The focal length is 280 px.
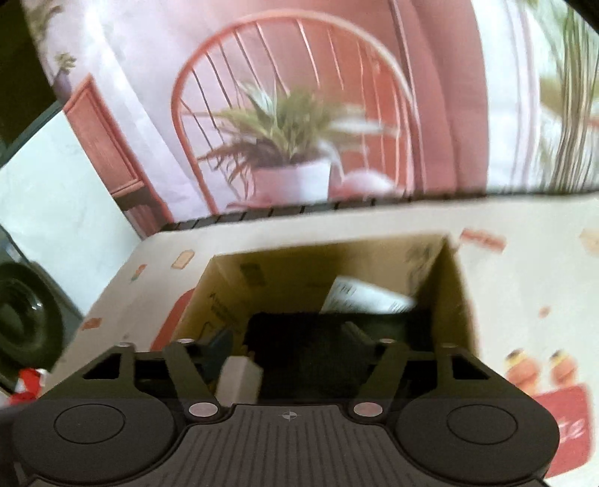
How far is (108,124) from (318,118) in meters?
0.457

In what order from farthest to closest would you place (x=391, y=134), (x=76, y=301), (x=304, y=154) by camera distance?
1. (x=76, y=301)
2. (x=304, y=154)
3. (x=391, y=134)

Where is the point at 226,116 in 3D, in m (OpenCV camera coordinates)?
(-0.099, -0.242, 0.413)

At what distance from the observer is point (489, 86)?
0.809 feet

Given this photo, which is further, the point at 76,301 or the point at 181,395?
the point at 76,301

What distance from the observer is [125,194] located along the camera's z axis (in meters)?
0.621

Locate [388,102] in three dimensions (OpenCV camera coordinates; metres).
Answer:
(0.141, -0.222, 0.326)

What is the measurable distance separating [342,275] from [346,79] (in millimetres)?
279

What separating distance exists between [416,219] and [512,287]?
172 mm

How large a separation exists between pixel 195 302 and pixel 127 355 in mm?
161

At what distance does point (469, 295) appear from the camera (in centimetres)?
24.7

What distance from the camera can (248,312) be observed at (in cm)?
28.4

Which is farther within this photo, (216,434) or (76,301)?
(76,301)

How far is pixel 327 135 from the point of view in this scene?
39.5cm

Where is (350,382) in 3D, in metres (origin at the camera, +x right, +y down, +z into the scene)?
(0.052, 0.098, 0.209)

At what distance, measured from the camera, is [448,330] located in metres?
0.167

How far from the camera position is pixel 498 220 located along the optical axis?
302mm

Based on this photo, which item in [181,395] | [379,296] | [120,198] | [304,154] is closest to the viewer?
[181,395]

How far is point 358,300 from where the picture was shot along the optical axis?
24.2 centimetres

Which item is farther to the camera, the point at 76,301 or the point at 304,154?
the point at 76,301

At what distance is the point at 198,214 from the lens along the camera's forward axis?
1.979 ft

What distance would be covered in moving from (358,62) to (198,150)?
32.5 cm

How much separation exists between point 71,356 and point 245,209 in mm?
454
